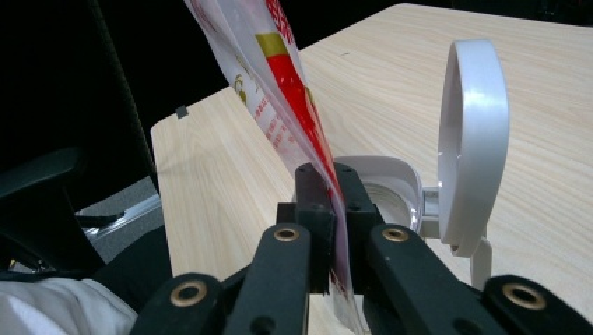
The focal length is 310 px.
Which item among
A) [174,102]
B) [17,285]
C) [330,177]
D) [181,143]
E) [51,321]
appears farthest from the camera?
[174,102]

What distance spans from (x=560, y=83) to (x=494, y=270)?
256 mm

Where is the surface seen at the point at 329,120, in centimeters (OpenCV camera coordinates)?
(4.6, -6.4, 41.8)

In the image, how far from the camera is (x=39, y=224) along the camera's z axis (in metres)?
0.432

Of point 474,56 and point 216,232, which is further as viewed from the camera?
point 216,232

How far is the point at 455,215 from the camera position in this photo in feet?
0.350

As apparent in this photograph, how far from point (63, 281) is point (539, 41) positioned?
26.85 inches

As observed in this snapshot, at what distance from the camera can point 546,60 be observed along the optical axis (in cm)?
37.4

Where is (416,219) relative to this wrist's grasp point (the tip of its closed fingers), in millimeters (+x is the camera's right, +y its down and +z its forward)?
(58, 23, 55)

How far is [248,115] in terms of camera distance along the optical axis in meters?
0.496

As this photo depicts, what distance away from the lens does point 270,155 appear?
0.399 meters

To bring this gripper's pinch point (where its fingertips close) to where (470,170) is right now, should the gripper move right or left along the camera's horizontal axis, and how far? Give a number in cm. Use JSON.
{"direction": "right", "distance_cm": 4.5}

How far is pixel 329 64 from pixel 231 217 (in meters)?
0.341

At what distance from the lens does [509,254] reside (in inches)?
8.82

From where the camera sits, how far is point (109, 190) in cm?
131.8

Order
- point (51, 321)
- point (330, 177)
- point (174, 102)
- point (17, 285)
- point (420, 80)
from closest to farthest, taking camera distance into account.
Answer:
1. point (330, 177)
2. point (51, 321)
3. point (17, 285)
4. point (420, 80)
5. point (174, 102)

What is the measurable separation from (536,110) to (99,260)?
0.662 m

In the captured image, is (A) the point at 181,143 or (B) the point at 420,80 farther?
(A) the point at 181,143

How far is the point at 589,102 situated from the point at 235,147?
40.8 cm

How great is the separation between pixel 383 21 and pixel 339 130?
0.352 meters

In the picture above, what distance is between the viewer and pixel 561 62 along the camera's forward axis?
363 mm

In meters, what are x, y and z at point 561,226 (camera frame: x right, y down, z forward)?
(0.200, 0.045, 0.228)

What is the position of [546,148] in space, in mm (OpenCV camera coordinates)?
(234, -17, 282)

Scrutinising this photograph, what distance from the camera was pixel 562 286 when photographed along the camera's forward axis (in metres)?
0.200

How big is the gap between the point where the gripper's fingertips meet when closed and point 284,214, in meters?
0.029

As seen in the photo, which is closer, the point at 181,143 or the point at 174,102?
the point at 181,143

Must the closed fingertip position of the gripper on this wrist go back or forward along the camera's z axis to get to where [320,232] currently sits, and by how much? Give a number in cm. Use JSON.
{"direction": "back", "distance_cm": 3.4}
